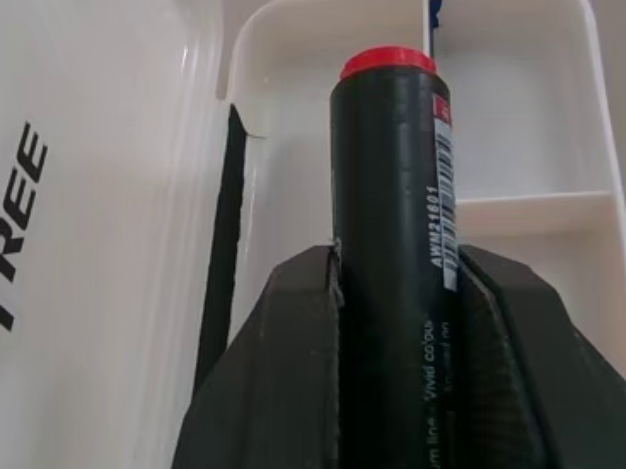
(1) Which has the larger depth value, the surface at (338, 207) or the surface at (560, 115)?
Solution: surface at (560, 115)
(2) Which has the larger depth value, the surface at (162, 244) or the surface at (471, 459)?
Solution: surface at (162, 244)
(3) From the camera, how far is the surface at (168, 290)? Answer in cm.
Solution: 16.4
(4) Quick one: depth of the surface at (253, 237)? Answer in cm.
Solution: 16.8
